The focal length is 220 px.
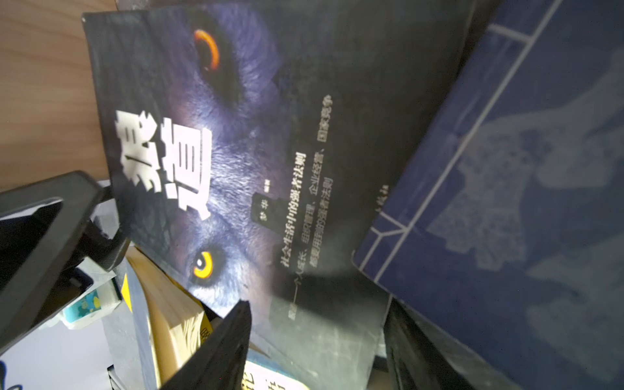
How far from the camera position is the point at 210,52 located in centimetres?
9.7

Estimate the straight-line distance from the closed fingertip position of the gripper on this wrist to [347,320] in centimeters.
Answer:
1.6

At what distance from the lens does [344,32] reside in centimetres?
7.0

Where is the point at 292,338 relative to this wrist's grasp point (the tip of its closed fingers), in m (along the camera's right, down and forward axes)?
(-0.010, 0.017, 0.010)

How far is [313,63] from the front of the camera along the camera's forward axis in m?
0.077

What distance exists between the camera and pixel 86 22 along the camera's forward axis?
0.474 feet

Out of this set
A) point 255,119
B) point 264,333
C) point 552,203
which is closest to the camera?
point 552,203

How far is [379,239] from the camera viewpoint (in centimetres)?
6.7

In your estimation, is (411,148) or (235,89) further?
(235,89)

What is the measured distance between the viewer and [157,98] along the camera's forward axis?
12.3cm

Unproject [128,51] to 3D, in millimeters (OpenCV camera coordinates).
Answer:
(-109, -75, 127)

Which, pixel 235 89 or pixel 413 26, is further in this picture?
pixel 235 89

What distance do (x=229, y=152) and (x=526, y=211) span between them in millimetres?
107

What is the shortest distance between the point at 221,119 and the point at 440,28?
90 mm

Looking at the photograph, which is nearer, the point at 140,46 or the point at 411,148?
the point at 411,148

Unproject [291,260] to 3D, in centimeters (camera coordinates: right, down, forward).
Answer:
(-1.0, 3.0, 9.7)

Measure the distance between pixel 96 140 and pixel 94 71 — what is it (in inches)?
1.81

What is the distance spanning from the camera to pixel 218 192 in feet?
0.374

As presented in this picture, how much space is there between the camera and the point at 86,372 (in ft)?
1.600

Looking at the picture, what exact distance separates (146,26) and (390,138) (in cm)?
13.7

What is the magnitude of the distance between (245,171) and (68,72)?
0.578ft

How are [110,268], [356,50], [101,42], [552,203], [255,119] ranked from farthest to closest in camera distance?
1. [110,268]
2. [101,42]
3. [255,119]
4. [356,50]
5. [552,203]

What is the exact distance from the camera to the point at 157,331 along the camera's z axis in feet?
0.501

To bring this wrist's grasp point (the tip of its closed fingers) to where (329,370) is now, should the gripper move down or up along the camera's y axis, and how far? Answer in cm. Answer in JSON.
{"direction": "down", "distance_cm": 2.5}

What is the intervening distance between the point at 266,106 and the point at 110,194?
17.8 centimetres

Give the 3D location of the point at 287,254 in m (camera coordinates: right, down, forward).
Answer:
(-0.012, 0.028, 0.097)

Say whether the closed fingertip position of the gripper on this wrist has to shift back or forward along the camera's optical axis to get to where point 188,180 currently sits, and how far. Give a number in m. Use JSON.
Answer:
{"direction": "forward", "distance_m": 0.031}
